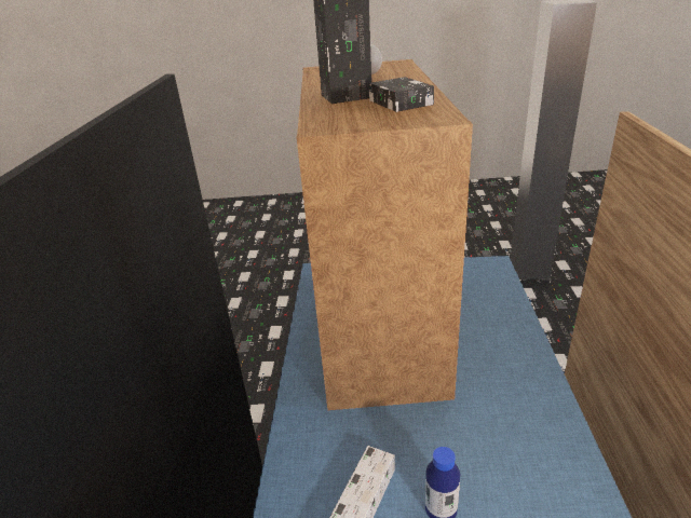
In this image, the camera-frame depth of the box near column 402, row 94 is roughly 75.4 centimetres.
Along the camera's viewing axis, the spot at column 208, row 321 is 134.7 centimetres out.
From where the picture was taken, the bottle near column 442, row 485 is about 70.9 centimetres away.
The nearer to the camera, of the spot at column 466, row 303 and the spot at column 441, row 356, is the spot at column 441, row 356.
